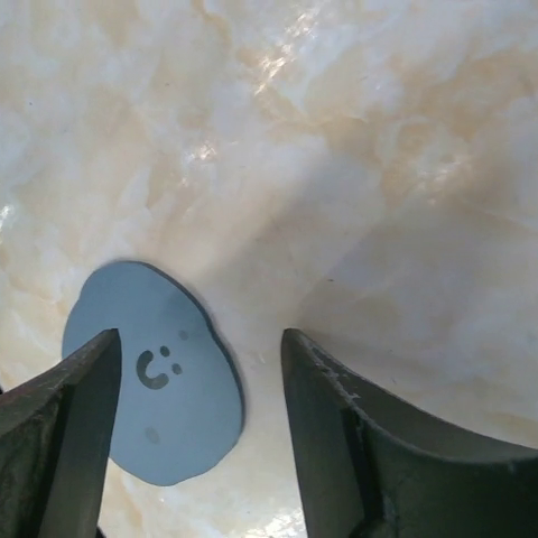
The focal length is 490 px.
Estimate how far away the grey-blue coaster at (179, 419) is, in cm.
18.3
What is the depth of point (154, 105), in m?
0.16
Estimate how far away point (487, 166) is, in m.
0.11
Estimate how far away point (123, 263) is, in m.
0.17
